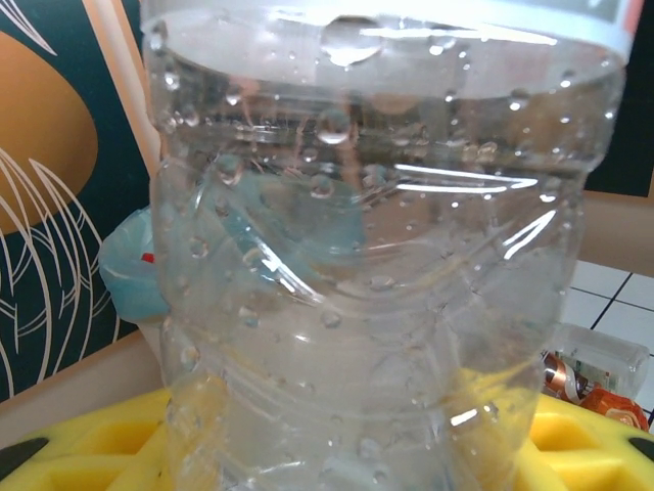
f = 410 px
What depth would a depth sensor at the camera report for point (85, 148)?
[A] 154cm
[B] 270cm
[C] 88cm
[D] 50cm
D
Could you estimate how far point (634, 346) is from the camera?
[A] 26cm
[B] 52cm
B
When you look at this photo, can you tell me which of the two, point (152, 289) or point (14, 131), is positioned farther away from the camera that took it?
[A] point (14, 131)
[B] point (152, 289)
A
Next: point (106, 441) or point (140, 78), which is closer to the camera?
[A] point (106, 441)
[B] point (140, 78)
A
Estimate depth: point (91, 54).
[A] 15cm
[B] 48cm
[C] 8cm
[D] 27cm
B
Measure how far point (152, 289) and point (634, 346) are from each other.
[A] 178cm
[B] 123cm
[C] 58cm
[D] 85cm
C
